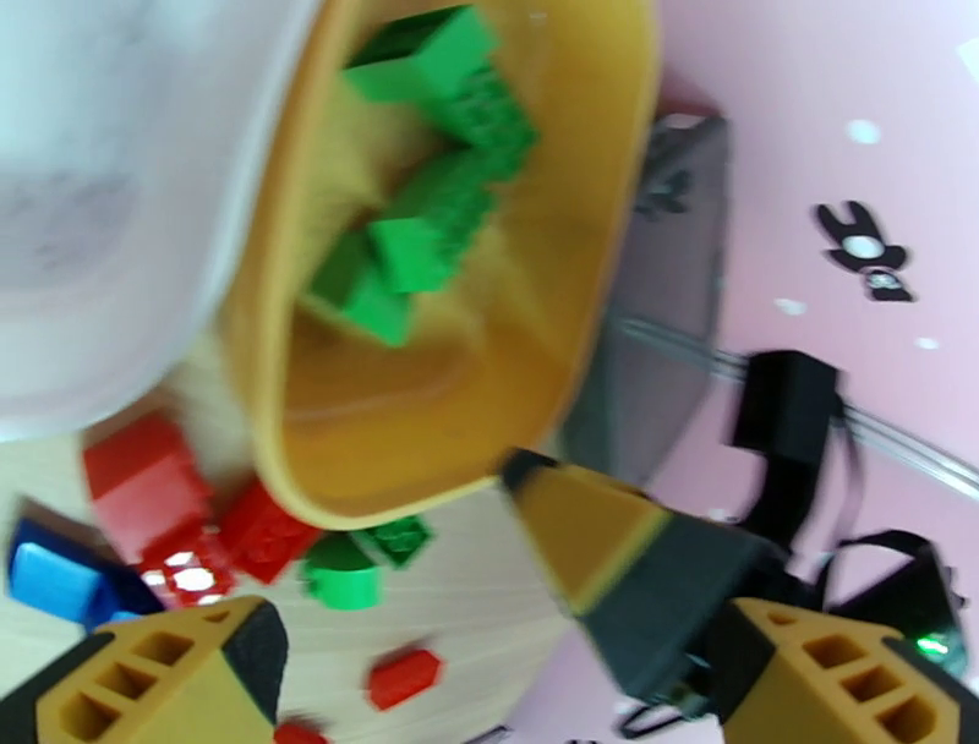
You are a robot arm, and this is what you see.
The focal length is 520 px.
Question: To line up with the gripper, should the green brick at (420, 58) travel right or left across the picture?
Answer: right

Question: Is a rightward move of the yellow tray at (372, 432) required to bring it in line with the stationary gripper? True or false?
Answer: true

Question: Measured from the yellow tray at (372, 432), is the green brick at (420, 58) up or down in the camera frame?
Answer: up

Question: Along the camera's depth axis, is the green brick at (420, 58) farther or closer than the yellow tray at (372, 432)?
Answer: closer

